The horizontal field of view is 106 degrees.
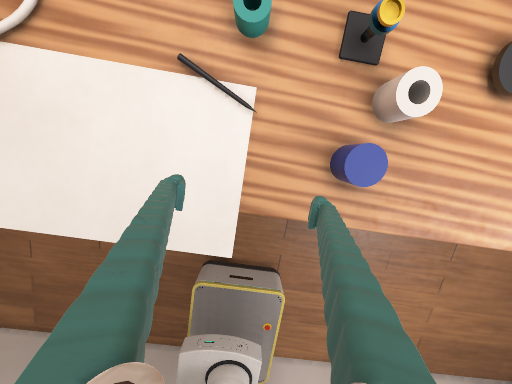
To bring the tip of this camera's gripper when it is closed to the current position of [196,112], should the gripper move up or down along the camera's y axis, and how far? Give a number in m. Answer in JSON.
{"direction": "up", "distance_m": 0.192}

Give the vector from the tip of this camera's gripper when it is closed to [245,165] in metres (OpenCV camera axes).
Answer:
(-0.014, -0.076, 0.163)

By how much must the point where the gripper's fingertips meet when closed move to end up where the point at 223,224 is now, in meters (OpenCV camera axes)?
(-0.071, 0.070, 0.188)

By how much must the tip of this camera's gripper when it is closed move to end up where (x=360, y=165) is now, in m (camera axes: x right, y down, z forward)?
(0.225, -0.067, 0.094)

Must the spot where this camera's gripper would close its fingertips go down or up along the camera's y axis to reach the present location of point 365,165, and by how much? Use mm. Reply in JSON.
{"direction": "up", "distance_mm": 67}

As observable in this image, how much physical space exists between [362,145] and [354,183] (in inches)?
3.05

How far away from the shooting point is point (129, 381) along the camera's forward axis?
0.130 ft

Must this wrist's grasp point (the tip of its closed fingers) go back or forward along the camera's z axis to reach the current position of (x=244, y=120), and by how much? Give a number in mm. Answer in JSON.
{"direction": "forward", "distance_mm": 139}

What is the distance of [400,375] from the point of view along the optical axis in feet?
0.178

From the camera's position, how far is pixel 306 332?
145.8 centimetres

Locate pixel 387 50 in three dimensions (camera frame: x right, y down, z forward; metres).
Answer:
(0.287, -0.309, 0.423)

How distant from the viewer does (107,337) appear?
52 mm

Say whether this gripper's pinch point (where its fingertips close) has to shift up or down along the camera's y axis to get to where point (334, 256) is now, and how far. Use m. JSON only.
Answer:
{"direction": "down", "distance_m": 0.029}

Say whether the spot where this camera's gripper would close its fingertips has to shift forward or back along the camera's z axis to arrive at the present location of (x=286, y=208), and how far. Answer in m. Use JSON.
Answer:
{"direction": "forward", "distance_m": 0.187}

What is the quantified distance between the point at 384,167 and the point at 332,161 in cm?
10.4

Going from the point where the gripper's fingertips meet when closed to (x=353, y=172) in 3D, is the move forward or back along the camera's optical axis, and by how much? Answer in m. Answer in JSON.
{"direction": "forward", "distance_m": 0.096}

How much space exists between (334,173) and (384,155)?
0.104 metres

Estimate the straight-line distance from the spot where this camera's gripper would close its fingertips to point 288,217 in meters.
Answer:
0.220

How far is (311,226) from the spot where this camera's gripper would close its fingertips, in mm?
101

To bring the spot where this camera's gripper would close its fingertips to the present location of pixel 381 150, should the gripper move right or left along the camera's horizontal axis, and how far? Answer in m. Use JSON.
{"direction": "right", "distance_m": 0.265}
